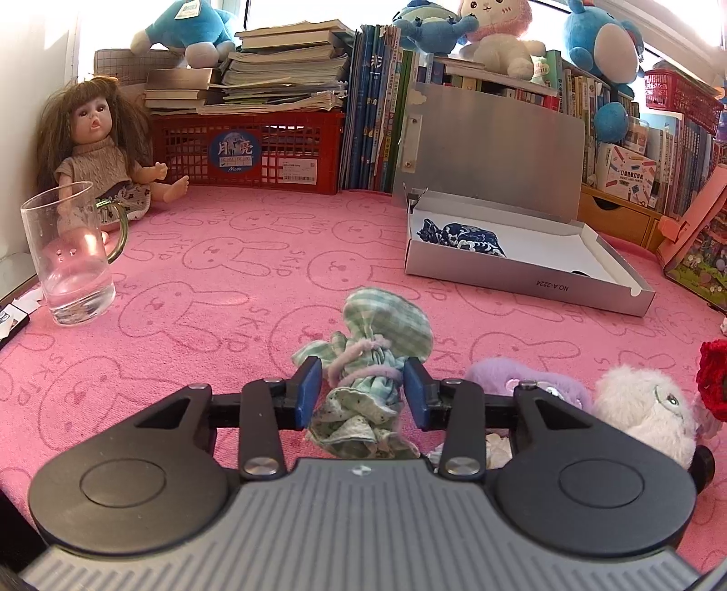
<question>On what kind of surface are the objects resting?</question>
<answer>A pink patterned cloth or mat</answer>
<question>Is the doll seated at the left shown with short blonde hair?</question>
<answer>No, the doll seated at the left has long brown hair.</answer>
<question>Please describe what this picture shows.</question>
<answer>A two-fingered gripper is positioned before a bunched green checked cloth item on a pink surface, with a doll, a glass mug, an open box, plush toys and books around it.</answer>
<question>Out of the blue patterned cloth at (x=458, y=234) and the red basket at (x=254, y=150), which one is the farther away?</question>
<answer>the red basket</answer>
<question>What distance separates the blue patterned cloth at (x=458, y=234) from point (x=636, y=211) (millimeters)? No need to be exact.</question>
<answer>~462 mm</answer>
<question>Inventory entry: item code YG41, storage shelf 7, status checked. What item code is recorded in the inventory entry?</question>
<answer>Item code YG41</answer>
